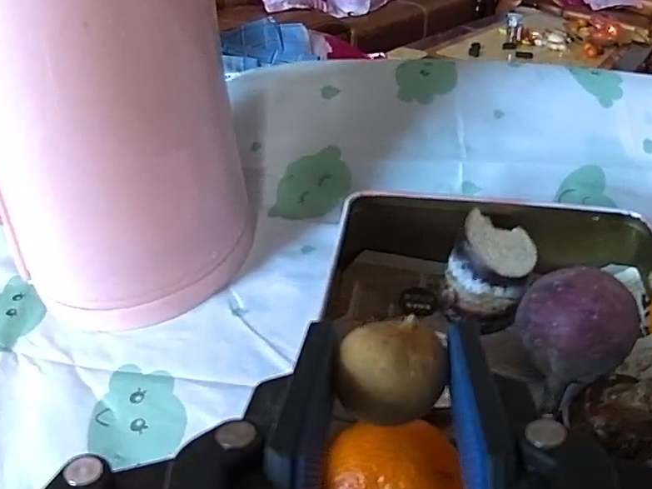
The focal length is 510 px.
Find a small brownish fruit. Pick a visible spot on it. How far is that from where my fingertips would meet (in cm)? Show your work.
Where the fingertips would meet: at (390, 342), depth ≈ 13.1 cm
Small brownish fruit: at (392, 371), depth ≈ 10.3 cm
Ahead = object depth − fingertip depth = 10.3 − 13.1 = -2.8 cm
Right of the fingertips ≈ 0.0 cm
Down from the fingertips ≈ -0.1 cm
Straight-line distance = √(ahead² + right² + down²) = √((-2.8)² + 0.0² + (-0.1)²) = 2.8 cm
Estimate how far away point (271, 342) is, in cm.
22.0
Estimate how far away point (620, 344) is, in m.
0.175
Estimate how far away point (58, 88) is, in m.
0.165
